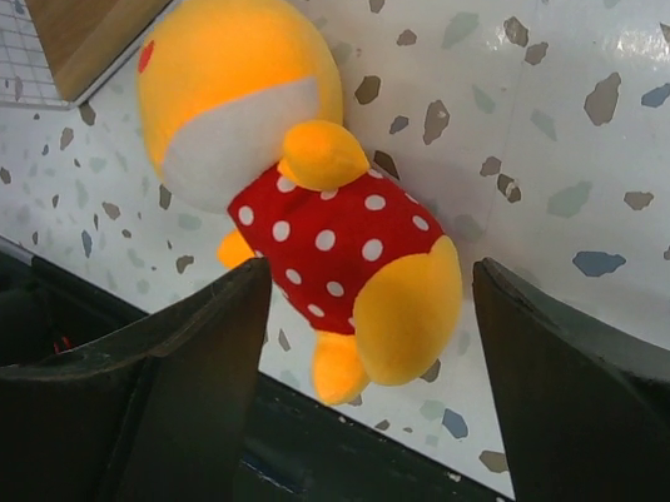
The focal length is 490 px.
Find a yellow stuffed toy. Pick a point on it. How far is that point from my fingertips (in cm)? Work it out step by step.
Where the fingertips would meet: at (369, 268), depth ≈ 14.9 cm
Yellow stuffed toy: at (248, 142), depth ≈ 18.6 cm
Ahead = object depth − fingertip depth = 18.6 − 14.9 = 3.7 cm
Right of the fingertips ≈ -4.6 cm
Down from the fingertips ≈ -4.3 cm
Total distance = √(ahead² + right² + down²) = √(3.7² + (-4.6)² + (-4.3)²) = 7.3 cm
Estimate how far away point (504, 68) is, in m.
0.213
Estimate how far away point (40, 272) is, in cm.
40.5
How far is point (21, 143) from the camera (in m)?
0.406
